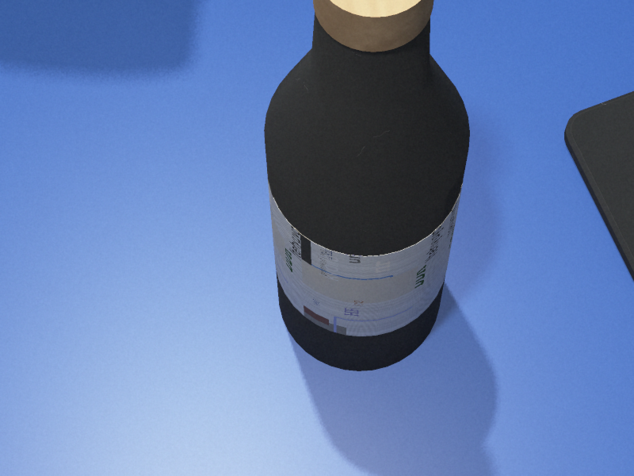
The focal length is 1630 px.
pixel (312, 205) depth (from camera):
18 inches
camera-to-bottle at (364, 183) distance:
18 inches
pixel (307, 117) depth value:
17 inches
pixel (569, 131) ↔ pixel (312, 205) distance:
7 inches
